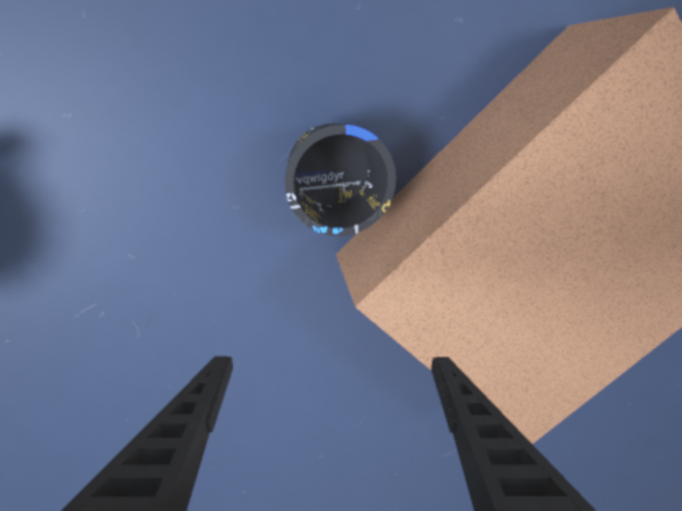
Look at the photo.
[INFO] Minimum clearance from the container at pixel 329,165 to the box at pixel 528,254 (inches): 0.5 inches
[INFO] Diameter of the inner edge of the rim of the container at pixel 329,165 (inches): 2.0 inches
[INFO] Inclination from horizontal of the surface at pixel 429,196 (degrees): 90°
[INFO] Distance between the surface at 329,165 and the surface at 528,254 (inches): 4.8 inches
